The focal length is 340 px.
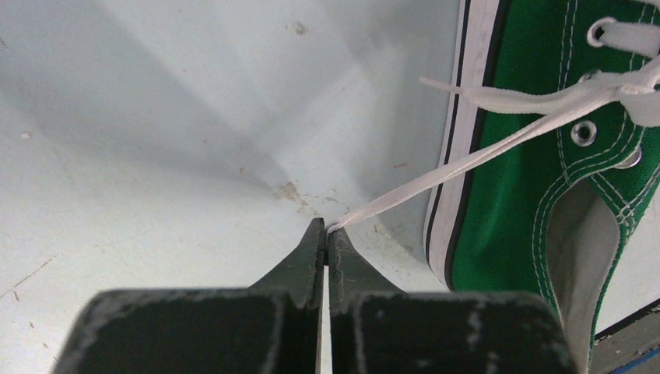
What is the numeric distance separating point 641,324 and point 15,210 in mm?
428

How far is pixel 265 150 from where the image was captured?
0.489 ft

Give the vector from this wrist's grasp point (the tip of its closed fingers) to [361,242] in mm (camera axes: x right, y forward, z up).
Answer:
(18, 34, -12)

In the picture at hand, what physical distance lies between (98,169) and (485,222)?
16.9 cm

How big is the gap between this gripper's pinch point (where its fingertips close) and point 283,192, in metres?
0.028

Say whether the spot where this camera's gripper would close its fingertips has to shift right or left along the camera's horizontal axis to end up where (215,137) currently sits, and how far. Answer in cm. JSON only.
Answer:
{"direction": "left", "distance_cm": 4.7}

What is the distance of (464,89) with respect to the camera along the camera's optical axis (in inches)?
5.75

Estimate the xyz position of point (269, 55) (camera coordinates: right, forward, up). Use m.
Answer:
(-0.025, 0.132, 0.052)

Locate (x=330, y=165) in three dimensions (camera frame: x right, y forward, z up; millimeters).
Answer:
(-1, 159, 11)

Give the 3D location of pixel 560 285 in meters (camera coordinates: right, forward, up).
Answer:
(0.096, 0.139, -0.041)

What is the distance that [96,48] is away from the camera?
0.119 meters

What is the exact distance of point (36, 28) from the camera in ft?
0.372

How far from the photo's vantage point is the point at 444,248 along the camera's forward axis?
0.168 meters

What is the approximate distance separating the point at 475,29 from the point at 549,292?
0.368 feet

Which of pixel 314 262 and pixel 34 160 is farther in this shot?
pixel 34 160

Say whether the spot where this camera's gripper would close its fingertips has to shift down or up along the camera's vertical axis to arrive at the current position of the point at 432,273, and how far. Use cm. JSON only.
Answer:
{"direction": "down", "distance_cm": 3.5}

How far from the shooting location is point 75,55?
0.119 metres

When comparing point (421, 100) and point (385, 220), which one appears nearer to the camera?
point (421, 100)

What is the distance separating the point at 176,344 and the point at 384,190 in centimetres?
14.6

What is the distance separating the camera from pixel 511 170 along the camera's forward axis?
0.140 metres

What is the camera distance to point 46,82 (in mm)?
121

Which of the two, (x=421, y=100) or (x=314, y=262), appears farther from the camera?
(x=421, y=100)

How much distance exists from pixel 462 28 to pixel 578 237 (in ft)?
0.318

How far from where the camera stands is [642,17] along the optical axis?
0.343 feet

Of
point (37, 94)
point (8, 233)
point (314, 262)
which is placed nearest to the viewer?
point (314, 262)

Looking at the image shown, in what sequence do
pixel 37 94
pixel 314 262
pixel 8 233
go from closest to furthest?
pixel 314 262
pixel 37 94
pixel 8 233

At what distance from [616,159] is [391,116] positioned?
0.084 metres
